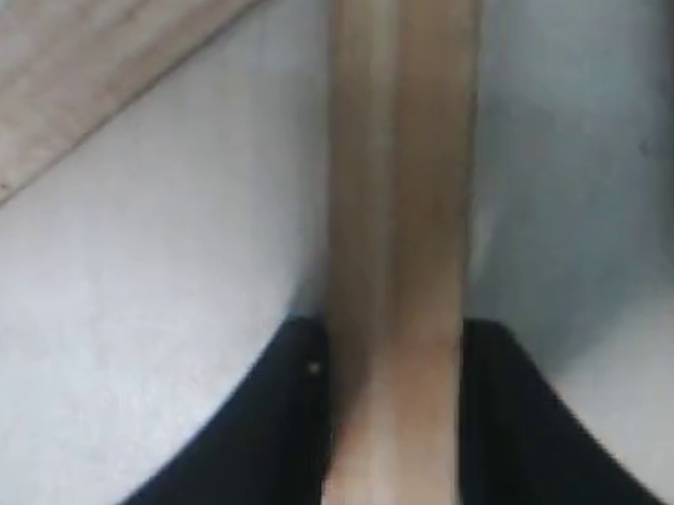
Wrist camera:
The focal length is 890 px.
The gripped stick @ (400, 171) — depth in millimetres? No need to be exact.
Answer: About 97mm.
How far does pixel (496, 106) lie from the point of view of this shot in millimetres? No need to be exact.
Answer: About 105mm.
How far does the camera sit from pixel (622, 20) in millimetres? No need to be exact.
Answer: About 100mm.
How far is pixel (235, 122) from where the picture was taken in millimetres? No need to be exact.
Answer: About 110mm.
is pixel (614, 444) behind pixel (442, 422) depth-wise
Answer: Yes.
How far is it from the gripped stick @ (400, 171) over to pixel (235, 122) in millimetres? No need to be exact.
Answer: About 24mm.
